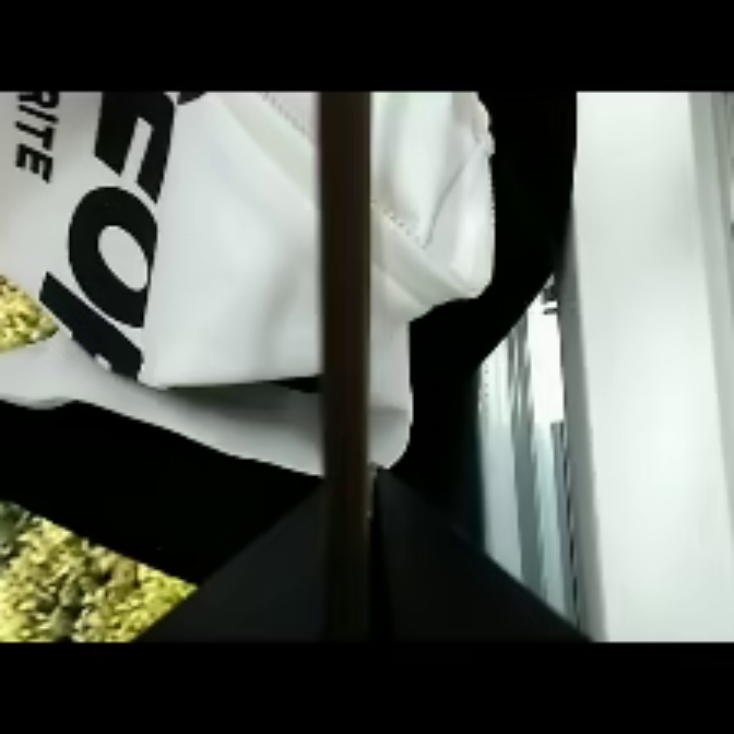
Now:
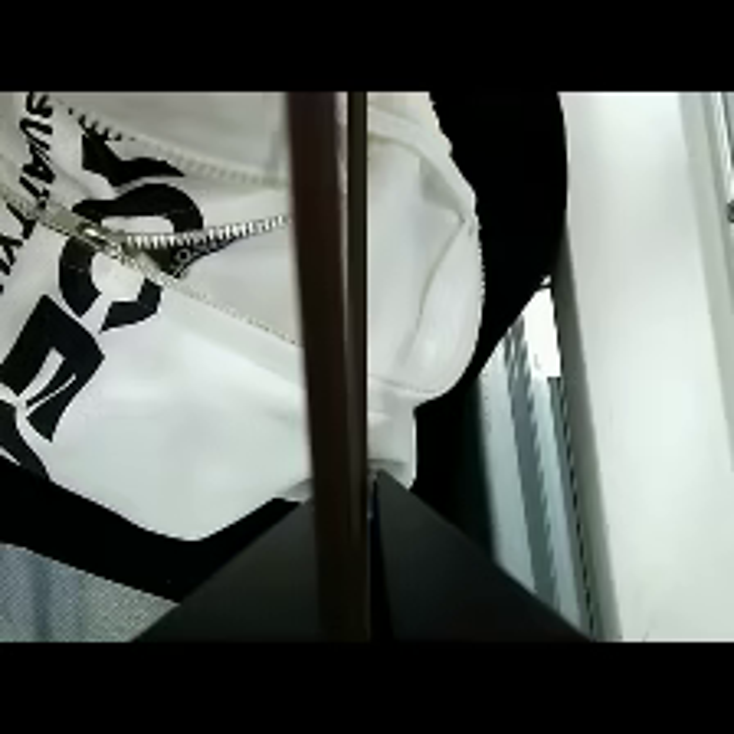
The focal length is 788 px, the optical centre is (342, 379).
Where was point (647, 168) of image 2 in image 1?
[656, 167]
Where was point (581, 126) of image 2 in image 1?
[595, 121]
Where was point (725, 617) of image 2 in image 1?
[711, 613]
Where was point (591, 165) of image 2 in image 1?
[602, 160]
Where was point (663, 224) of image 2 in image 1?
[670, 223]
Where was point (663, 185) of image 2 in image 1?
[672, 184]
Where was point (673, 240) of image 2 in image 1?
[678, 239]
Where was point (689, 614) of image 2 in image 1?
[675, 607]
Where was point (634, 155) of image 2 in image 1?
[644, 154]
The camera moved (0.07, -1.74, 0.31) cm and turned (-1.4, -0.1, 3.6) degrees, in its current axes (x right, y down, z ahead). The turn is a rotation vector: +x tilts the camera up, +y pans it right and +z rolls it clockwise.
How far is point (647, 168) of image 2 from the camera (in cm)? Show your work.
Same point in image 1: (656, 167)
Lens distortion: small
Without the rotation = (656, 167) rotated by (1.4, 0.1, -3.6) degrees = (645, 127)
Disparity in y = 127 - 168 = -41 px
Pixels from centre = 127 - 379 = -252 px
Depth = (focal length * move down - pixels from centre * move ahead) / disparity = (788 * (-1.74) - (-252) * 0.31) / (-41) = (-1371.12 - (-78.12)) / (-41) = -1293 / (-41) = 31.5 cm
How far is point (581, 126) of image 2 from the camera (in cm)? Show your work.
Same point in image 1: (595, 121)
Lens distortion: small
Without the rotation = (595, 121) rotated by (1.4, 0.1, -3.6) degrees = (581, 84)
Disparity in y = 84 - 126 = -42 px
Pixels from centre = 84 - 379 = -295 px
Depth = (focal length * move down - pixels from centre * move ahead) / disparity = (788 * (-1.74) - (-295) * 0.31) / (-42) = (-1371.12 - (-91.45)) / (-42) = -1279.67 / (-42) = 30.5 cm
